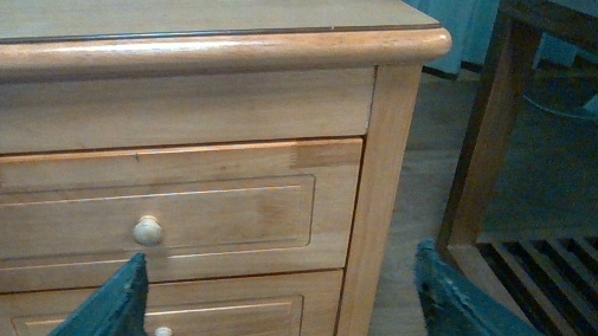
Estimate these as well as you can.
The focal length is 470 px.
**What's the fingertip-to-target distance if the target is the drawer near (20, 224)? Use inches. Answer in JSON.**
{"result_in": 14.8}

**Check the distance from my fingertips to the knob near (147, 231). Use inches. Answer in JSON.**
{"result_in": 13.2}

